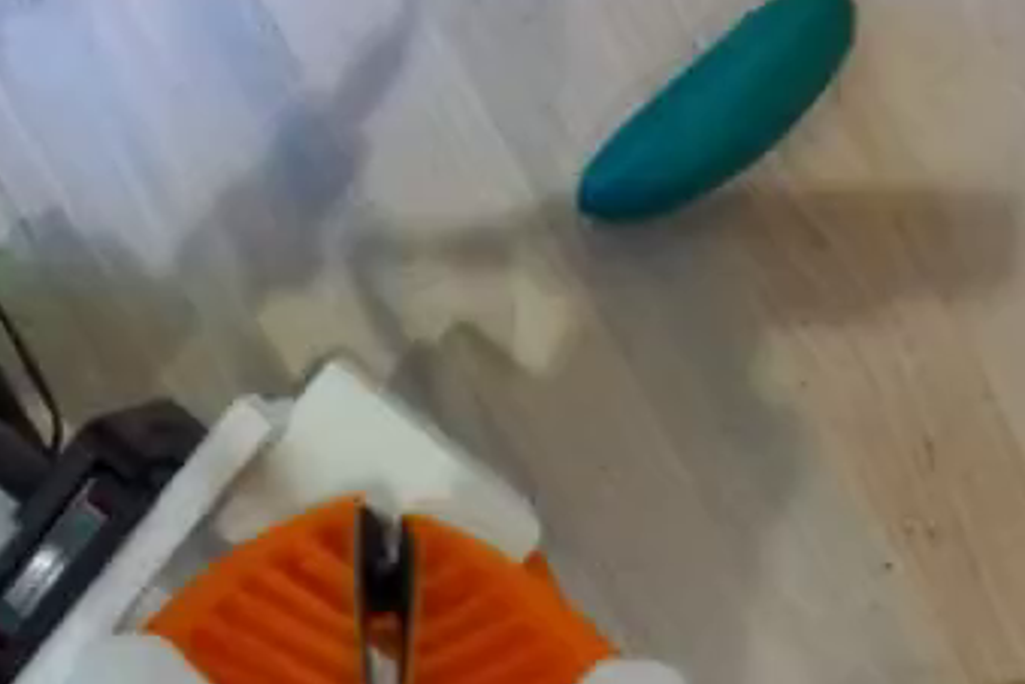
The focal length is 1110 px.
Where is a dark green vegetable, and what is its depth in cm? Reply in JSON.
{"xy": [727, 101], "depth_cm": 31.2}
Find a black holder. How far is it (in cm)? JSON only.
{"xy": [68, 549], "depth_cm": 19.3}
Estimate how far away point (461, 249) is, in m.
0.361
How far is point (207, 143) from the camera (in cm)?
36.9
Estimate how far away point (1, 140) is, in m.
0.381
